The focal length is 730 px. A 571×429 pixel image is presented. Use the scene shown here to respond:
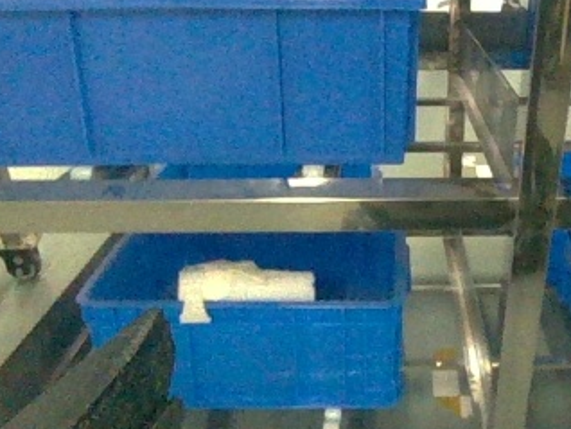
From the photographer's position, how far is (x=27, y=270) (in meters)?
1.725

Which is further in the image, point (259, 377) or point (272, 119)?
point (259, 377)

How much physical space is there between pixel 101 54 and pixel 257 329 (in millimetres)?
417

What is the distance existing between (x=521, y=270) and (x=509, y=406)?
0.203 meters

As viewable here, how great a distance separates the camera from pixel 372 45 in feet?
2.197

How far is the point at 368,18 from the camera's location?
0.659 metres

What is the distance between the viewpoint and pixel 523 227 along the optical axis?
680mm

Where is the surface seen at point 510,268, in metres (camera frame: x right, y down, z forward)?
(0.226, 0.056, 0.714)

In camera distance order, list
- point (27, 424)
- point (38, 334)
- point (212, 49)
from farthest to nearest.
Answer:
point (38, 334) → point (212, 49) → point (27, 424)

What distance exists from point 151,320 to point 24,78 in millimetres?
690

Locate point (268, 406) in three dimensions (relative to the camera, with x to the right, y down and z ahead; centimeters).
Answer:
(-1.9, 26.0, 102.9)

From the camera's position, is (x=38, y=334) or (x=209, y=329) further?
(x=38, y=334)

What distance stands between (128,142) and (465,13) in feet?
2.365

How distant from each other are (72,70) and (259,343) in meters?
0.432

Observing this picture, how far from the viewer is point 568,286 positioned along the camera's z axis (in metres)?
1.113

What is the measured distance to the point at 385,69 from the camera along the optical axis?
0.681m

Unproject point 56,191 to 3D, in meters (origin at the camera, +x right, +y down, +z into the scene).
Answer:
(-0.217, -0.024, 0.751)

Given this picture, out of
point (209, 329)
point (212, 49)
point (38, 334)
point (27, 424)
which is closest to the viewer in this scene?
point (27, 424)

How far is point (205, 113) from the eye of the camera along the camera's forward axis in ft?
2.377

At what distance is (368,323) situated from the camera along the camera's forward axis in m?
0.941

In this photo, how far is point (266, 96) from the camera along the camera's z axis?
27.77 inches

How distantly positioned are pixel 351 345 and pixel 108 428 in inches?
35.12

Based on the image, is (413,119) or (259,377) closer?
(413,119)
